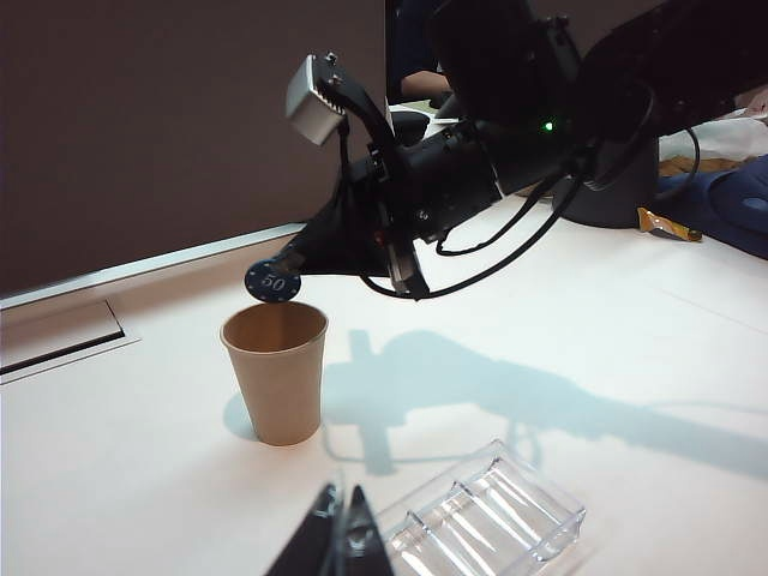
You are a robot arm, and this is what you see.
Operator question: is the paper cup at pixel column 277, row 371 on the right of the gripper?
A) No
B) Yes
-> A
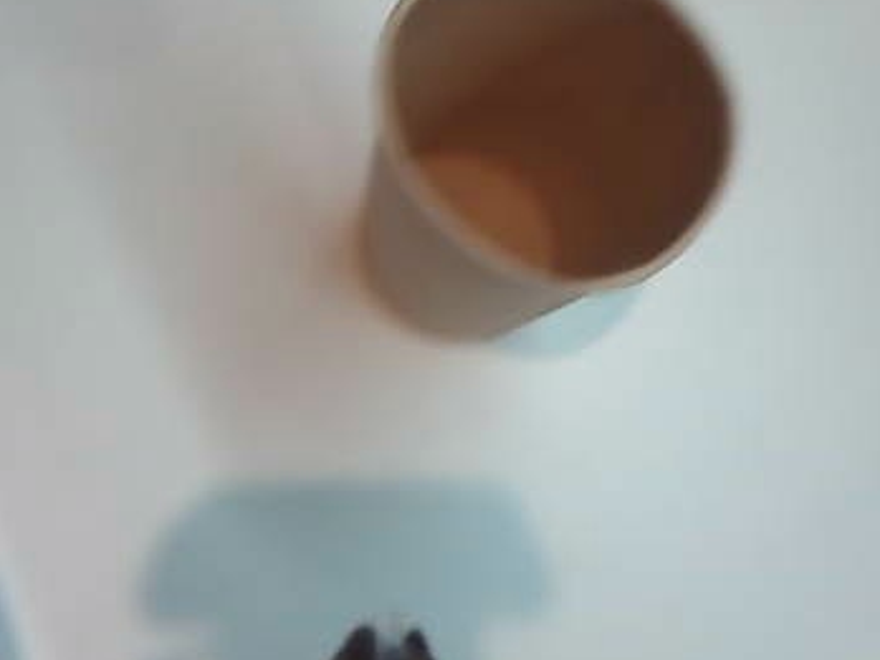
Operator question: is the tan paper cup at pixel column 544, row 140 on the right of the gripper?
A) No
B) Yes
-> B
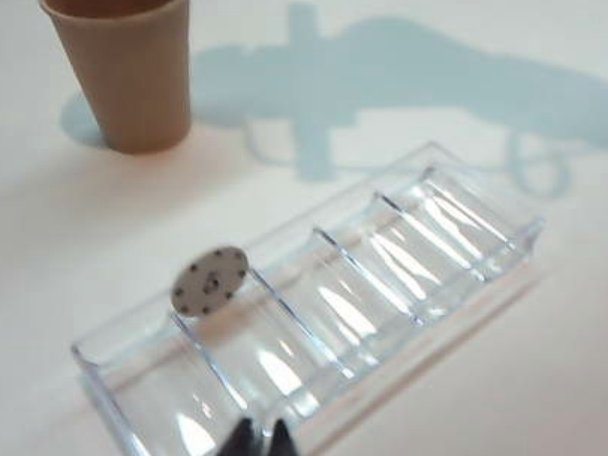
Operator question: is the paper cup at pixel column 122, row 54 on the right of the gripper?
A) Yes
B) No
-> B
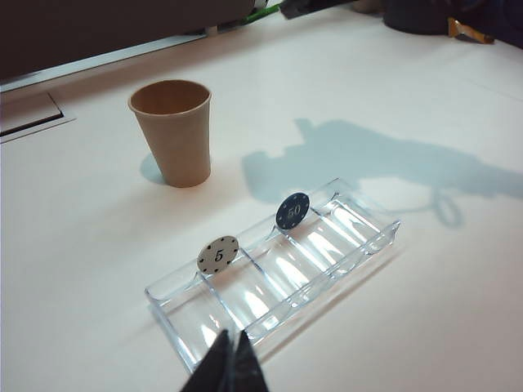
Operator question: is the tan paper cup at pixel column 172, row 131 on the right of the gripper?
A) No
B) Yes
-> A
